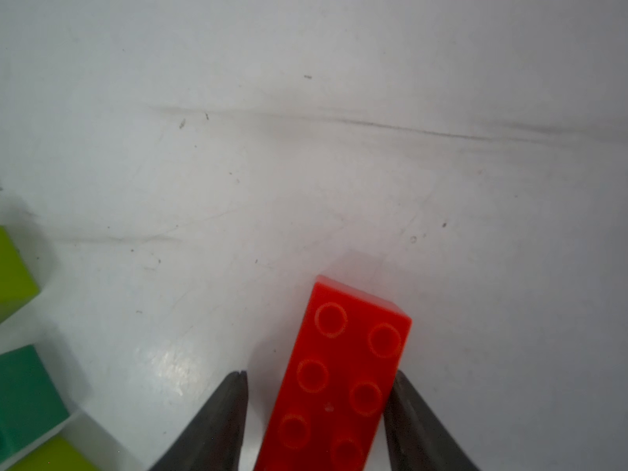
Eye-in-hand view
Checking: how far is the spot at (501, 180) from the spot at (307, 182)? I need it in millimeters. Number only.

73

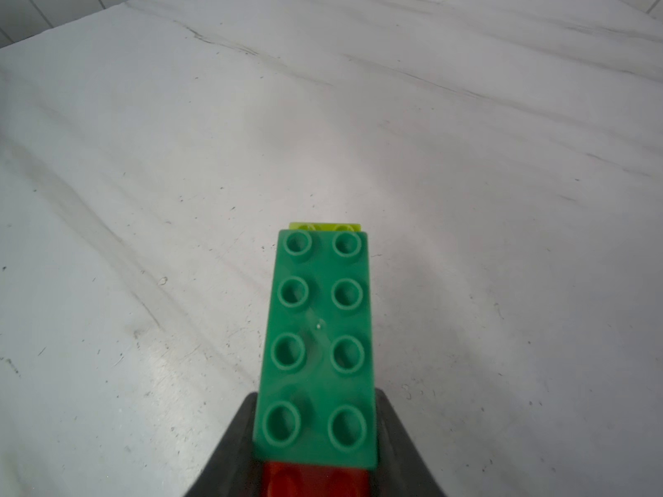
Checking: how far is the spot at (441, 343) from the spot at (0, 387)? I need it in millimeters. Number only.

310

